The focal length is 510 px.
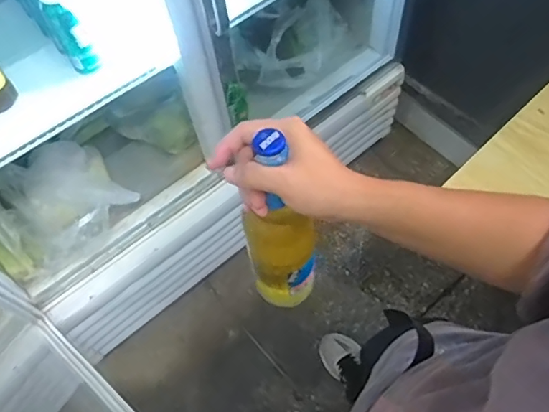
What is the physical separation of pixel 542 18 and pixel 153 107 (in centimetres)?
104.3

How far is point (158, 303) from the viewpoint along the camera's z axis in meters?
1.345

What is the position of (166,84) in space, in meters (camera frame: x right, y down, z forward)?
(-0.236, -0.266, 1.120)

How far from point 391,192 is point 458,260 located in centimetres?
8.8

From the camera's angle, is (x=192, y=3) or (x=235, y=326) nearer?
(x=192, y=3)

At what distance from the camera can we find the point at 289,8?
4.310ft

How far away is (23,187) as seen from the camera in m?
1.130

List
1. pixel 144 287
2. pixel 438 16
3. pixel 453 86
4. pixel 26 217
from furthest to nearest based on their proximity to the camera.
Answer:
pixel 453 86 → pixel 438 16 → pixel 144 287 → pixel 26 217

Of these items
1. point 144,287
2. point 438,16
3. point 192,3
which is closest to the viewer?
point 192,3

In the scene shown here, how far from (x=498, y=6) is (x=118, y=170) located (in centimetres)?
110.9

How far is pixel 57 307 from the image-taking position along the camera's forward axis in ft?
3.810

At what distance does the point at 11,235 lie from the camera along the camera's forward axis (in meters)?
1.109

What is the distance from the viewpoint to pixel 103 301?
4.015ft

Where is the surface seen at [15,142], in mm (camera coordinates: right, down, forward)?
(-470, -115, 938)

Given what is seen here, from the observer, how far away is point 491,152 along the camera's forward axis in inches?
36.31

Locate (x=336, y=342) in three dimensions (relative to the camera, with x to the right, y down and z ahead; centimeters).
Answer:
(17.7, 38.5, 143.0)

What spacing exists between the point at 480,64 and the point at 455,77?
0.086 m

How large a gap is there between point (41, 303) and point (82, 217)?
228 mm

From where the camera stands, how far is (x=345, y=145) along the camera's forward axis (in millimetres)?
1545

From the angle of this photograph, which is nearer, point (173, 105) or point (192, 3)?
point (192, 3)

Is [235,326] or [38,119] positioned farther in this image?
[235,326]

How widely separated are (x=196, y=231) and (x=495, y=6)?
3.333 feet

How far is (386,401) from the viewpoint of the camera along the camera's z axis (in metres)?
0.449
